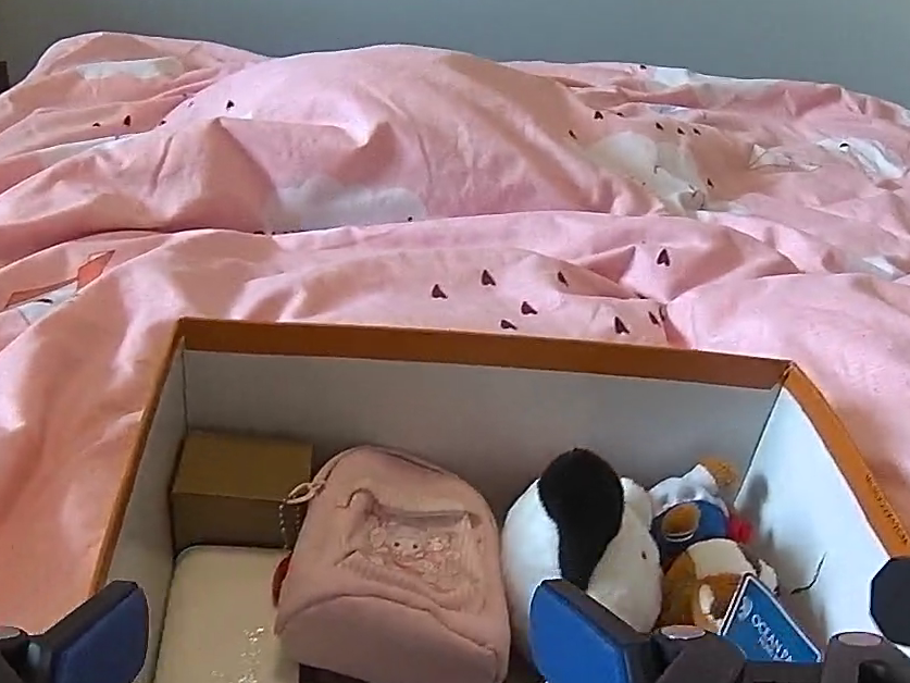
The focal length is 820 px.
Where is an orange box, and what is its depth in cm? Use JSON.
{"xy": [477, 345], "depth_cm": 35.1}
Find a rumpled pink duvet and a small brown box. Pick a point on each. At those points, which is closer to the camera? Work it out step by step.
Rumpled pink duvet: at (445, 196), depth ≈ 67.6 cm
Small brown box: at (238, 485), depth ≈ 34.3 cm
Compare the depths: 34.3 < 67.6
Answer: small brown box
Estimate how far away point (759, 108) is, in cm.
111.6
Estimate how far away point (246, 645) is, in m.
0.311
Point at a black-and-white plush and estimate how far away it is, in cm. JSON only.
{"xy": [575, 523], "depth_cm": 29.6}
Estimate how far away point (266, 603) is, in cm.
32.8
